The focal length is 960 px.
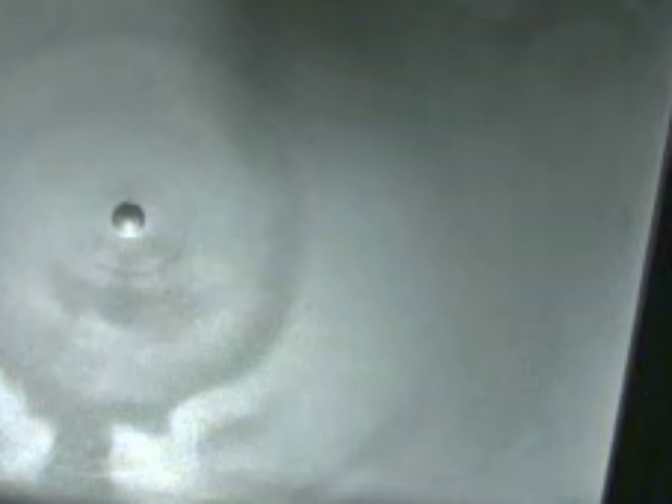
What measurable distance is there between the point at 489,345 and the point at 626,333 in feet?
0.109

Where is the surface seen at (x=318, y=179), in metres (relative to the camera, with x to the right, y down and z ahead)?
(-0.004, -0.017, 0.227)

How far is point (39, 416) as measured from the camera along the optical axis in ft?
0.778

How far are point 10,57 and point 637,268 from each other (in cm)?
15.7

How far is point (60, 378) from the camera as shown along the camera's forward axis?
0.772ft

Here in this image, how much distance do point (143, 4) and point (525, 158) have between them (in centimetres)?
9.6

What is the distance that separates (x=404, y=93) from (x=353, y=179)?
23 millimetres

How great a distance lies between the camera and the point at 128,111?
224 millimetres

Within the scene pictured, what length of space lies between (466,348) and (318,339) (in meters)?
0.036

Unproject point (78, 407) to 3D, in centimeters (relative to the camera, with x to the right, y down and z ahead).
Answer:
(-6.3, 3.7, 23.7)

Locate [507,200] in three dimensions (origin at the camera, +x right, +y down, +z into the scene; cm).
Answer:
(4.1, -1.3, 22.9)

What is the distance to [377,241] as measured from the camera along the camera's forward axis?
0.755ft

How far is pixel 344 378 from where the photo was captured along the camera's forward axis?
236 millimetres

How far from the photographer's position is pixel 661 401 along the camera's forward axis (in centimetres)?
22.6

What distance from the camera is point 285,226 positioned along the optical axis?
229mm

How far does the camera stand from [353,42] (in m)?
0.221

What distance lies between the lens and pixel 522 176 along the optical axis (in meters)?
0.228

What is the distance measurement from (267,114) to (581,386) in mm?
100
